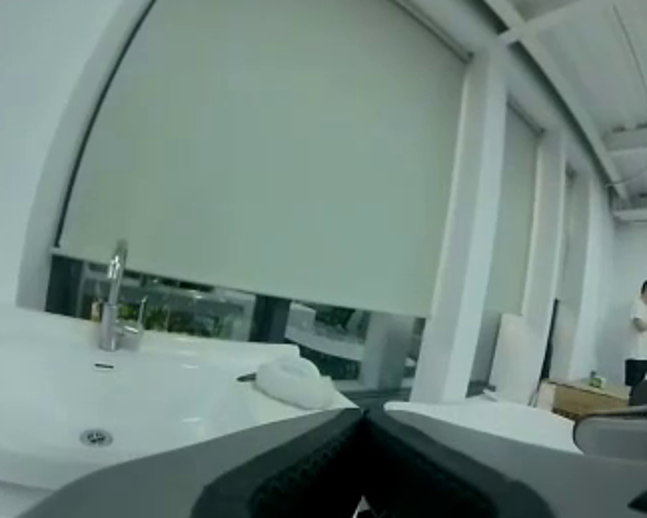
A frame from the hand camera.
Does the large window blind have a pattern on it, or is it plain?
Plain, with no pattern
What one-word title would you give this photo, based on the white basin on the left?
Sink
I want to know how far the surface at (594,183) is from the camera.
2.4 m
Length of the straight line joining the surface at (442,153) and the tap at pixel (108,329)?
1.6 m
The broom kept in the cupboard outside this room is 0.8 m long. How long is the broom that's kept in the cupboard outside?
The broom is 0.8 m long.
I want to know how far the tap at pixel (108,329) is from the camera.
0.6 m
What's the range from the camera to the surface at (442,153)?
1.5 m
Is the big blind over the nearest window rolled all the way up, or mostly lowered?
Mostly lowered
